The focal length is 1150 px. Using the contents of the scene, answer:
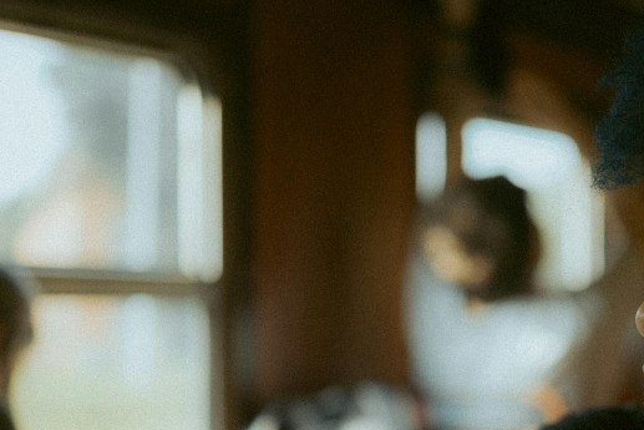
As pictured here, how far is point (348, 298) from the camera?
13.7 feet

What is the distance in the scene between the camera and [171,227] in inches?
148

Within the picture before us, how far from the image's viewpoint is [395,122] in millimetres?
4413

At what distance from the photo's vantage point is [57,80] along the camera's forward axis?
3.50 meters

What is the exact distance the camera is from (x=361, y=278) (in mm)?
4229

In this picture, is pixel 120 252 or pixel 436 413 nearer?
pixel 120 252

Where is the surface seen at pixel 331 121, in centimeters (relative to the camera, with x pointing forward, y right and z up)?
(417, 4, 33)

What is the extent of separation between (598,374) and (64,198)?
1.78 meters

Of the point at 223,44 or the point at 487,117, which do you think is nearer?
the point at 223,44

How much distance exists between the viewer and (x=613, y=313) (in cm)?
380

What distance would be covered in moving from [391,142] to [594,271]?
6.00 ft

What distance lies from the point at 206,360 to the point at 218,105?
814 mm

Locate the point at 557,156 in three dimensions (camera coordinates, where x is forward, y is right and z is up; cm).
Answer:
(539, 111, 28)

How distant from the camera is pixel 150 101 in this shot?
3.78m

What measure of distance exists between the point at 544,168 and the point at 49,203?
264cm

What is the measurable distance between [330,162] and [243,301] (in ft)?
2.14

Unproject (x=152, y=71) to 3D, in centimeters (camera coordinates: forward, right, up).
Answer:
(375, -52, 44)

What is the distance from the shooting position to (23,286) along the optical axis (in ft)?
7.80

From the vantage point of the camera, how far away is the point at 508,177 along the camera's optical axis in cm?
404

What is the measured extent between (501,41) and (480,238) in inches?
27.9
